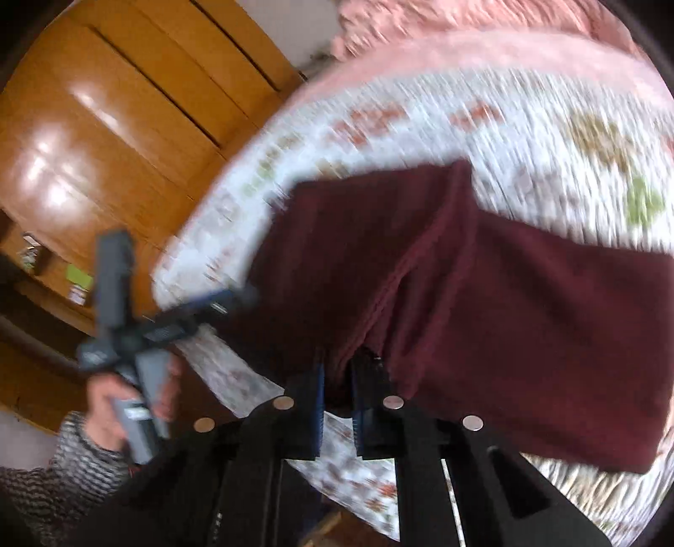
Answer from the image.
**delta depth the spot at pixel <303, 141> vs the spot at pixel <519, 357>?
a: 174 mm b: 345 mm**
b

**how far away is the spot at pixel <393, 349> from the spot at pixel <421, 368>
a: 21 mm b: 35 mm**
a

**Distance between the spot at pixel <303, 141> and the spot at pixel <303, 272> please
a: 686 mm b: 367 mm**
b

**the spot at pixel <303, 272> vs the spot at pixel <552, 365>, which is further away
a: the spot at pixel <552, 365> b: the spot at pixel <303, 272>**
b

**At what distance from the camera does the spot at pixel <421, 368> appear?
a: 450 mm b: 254 mm c: 796 mm d: 144 mm**
d

**Depth reading at the spot at pixel <504, 362>?
a: 80 mm b: 121 mm**
b

**Estimate depth: the spot at pixel <393, 349>.
a: 38 mm b: 75 mm c: 148 mm**
c

**Please give distance of the spot at pixel <504, 362> from the spot at pixel <519, 357>.**
10 mm.

